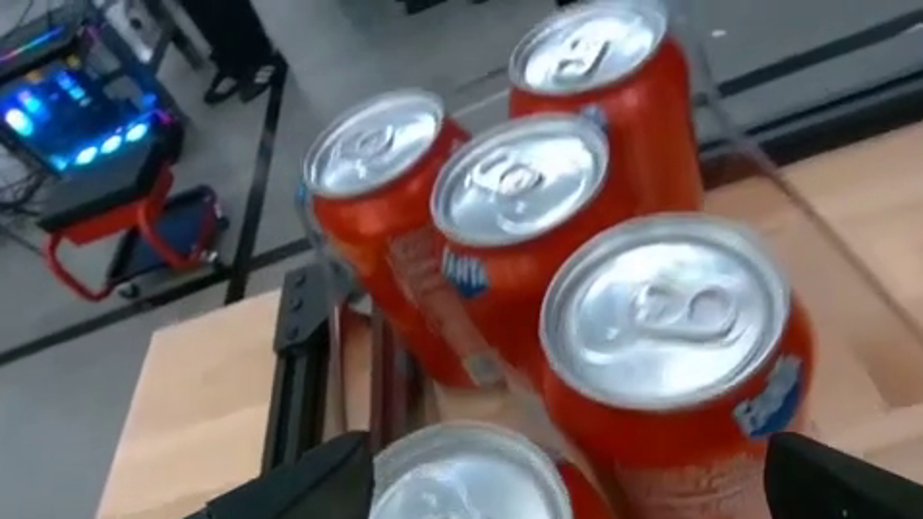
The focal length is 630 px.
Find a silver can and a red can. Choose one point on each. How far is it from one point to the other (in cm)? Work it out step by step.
Silver can: pixel (585, 49), depth ≈ 22.2 cm
Red can: pixel (382, 150), depth ≈ 21.7 cm
Difference in the image plane ≈ 8.1 cm
Depth difference = 22.2 - 21.7 = 0.5 cm
Straight-line distance = sqrt(difference in the image plane^2 + depth difference^2) = sqrt(8.1^2 + 0.5^2) = 8.1 cm
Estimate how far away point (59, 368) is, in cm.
193.5
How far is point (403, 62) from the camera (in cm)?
236.7
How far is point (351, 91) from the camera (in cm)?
236.6
